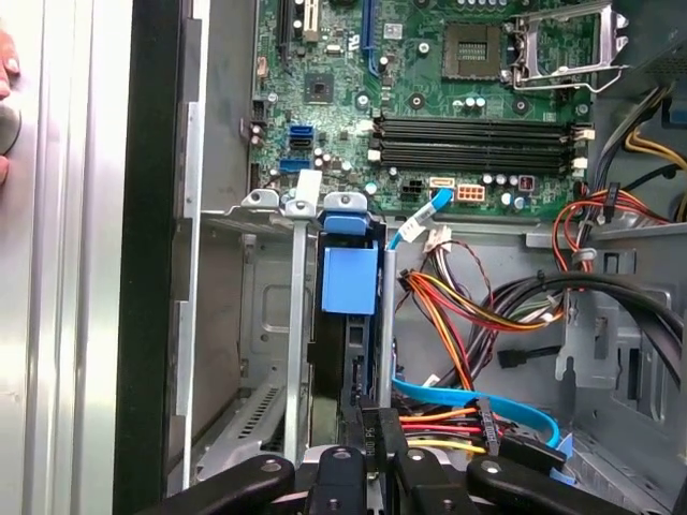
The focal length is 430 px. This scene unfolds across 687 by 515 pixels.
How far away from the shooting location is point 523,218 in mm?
311

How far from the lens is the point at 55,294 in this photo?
1.110 feet

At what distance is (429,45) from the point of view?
306 mm

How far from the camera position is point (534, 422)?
168 mm

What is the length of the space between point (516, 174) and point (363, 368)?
202 mm

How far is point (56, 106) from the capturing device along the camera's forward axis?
1.103 feet

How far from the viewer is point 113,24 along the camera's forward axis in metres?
0.334

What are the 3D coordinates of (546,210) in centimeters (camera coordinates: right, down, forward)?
(14.6, -3.8, 30.4)

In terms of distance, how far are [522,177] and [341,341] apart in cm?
20.0

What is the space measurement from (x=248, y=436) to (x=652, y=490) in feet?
0.702

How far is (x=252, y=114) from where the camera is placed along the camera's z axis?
0.996ft

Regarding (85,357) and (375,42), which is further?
(85,357)

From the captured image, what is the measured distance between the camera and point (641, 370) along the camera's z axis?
0.994 ft

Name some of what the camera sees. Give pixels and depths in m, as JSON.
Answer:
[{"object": "disk", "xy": [346, 354], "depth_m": 0.174}]

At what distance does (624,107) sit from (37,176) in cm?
45.7

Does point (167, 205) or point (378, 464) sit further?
point (167, 205)

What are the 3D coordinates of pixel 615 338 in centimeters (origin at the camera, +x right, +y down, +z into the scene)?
(16.9, 4.7, 26.1)

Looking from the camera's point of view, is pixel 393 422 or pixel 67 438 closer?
pixel 393 422
